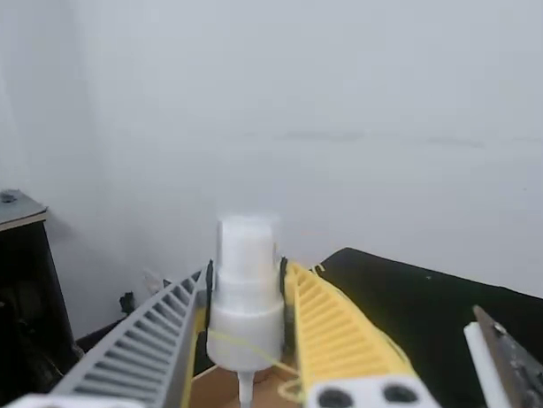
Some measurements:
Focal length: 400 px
Input: ok so the surface at (221, 302) and the surface at (134, 58), which one is further away from the camera in this shot
[A] the surface at (134, 58)
[B] the surface at (221, 302)
Output: A
Input: Figure out whether the surface at (396, 207) or the surface at (64, 63) is nearer the camera.
[A] the surface at (64, 63)
[B] the surface at (396, 207)
Output: B
Input: Need depth of the surface at (3, 108) from the camera.
[A] 2016mm
[B] 1047mm
[C] 544mm
[D] 283mm
Output: B
Input: In this picture, how far from the camera is the surface at (399, 16)?
[A] 275mm
[B] 732mm
[C] 169mm
[D] 449mm
Output: D
Input: distance camera the surface at (416, 161)
[A] 477mm
[B] 918mm
[C] 248mm
[D] 129mm
Output: A
